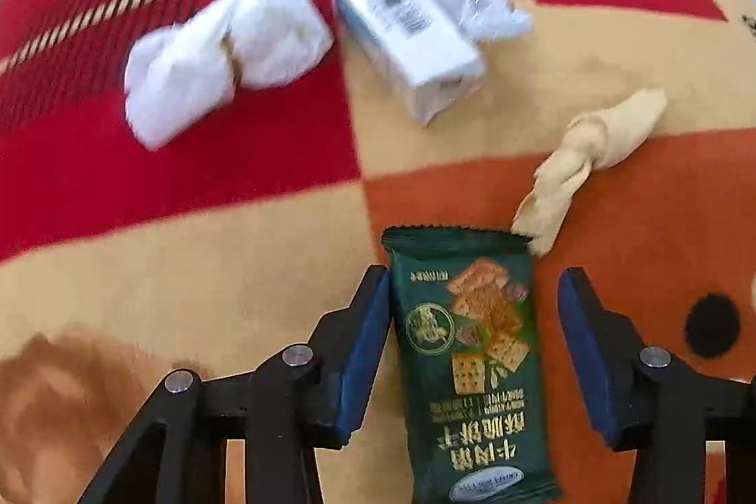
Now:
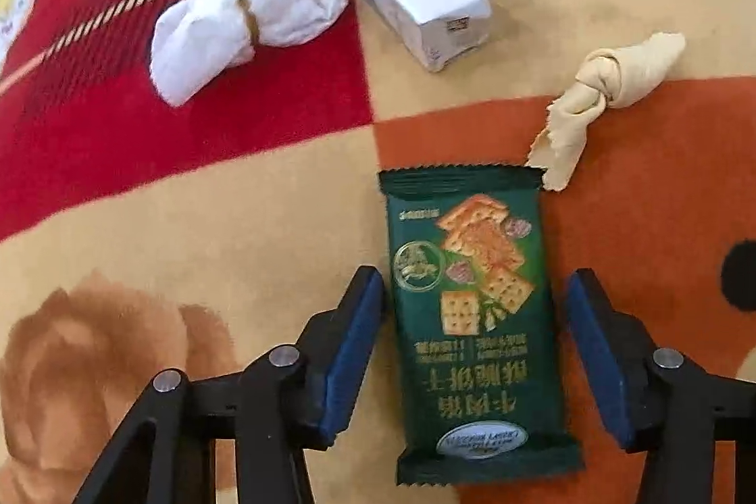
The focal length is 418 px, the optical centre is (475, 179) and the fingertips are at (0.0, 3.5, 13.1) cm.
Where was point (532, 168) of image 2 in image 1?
[521, 235]
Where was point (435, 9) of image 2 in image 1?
[430, 68]
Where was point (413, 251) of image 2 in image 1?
[425, 314]
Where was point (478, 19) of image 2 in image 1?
[471, 77]
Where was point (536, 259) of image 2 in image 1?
[530, 321]
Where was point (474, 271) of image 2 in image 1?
[480, 334]
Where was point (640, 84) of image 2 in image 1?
[624, 147]
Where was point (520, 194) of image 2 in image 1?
[517, 259]
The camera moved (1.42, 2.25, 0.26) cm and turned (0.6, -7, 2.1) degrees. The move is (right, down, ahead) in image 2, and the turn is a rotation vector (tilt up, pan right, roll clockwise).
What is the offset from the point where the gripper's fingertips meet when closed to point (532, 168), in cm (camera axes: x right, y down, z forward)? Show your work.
Same point in image 1: (521, 235)
Lens distortion: small
Corrected for the turn = (521, 235) rotated by (-0.6, 7, -2.1) degrees = (576, 238)
Shift in y = 238 − 168 = 70 px
Pixels from centre = 238 − 179 = 59 px
Depth = (focal length × move down − pixels from centre × move ahead) ÷ shift = (418 × 2.25 − 59 × 0.26) ÷ 70 = (940.5 − 15.34) ÷ 70 = 925.16 ÷ 70 = 13.2 cm
Right of the camera = (x − centre x) × depth ÷ focal length = (532 − 475) × 13.2 ÷ 418 = 1.8 cm
Down from the camera = (y − centre y) × depth ÷ focal length = (168 − 179) × 13.2 ÷ 418 = -0.3 cm
Offset = (right, down, depth) − fingertips = (1.8, -0.3, 13.2) − (0.0, 3.5, 13.1) = (1.8, -3.8, 0.1) cm
If I closed now, would that point be between the fingertips? no
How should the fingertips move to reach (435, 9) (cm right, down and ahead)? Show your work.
Same point in image 1: (430, 68)
Lens distortion: too large to triangulate
Depth by eye ≈ 13.4 cm
Right of the camera ≈ -1.4 cm
Down from the camera ≈ -5.8 cm
Offset = (right, down, depth) − fingertips = (-1.4, -5.8, 13.4) − (0.0, 3.5, 13.1) = (-1.4, -9.3, 0.3) cm
If I closed now, would that point be between the fingertips? no
